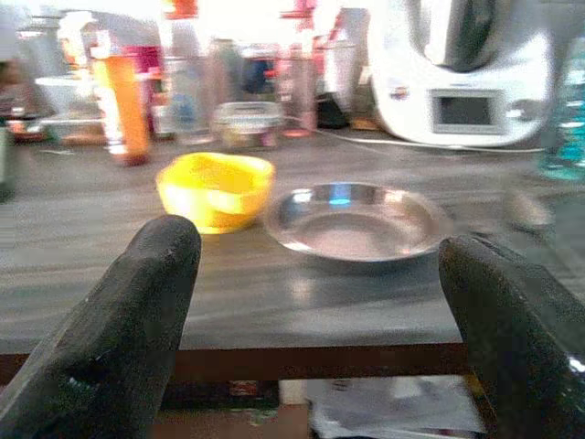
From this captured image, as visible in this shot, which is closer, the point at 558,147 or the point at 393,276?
the point at 393,276

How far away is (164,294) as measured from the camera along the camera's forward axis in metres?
0.075

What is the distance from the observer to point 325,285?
300 mm

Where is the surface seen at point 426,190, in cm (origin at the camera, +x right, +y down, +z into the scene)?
(16.9, -3.6, 46.7)

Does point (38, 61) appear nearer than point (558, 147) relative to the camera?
No

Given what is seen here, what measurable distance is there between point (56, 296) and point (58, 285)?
1.6cm

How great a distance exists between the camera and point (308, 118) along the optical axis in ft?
2.406

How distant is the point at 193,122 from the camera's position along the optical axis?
690 mm

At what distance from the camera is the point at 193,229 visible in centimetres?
9.6

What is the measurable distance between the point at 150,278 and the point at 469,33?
681 millimetres

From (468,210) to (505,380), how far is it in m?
0.378

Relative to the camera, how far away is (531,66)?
634 millimetres

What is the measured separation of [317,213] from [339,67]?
49.2 cm

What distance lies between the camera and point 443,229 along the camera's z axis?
32.5 cm

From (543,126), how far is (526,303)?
682mm

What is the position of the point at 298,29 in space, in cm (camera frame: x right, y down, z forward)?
(1.0, -33.4, 65.1)

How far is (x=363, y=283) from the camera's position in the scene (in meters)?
0.301

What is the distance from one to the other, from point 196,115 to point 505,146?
1.796 feet

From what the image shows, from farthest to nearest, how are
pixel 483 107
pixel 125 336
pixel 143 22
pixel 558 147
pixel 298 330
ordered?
pixel 143 22
pixel 483 107
pixel 558 147
pixel 298 330
pixel 125 336

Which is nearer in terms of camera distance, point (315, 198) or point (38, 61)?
point (315, 198)

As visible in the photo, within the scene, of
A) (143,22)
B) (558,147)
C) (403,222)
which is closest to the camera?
(403,222)

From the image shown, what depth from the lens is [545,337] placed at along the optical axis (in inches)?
2.43

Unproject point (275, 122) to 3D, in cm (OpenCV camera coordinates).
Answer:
(-2.9, -16.0, 61.1)
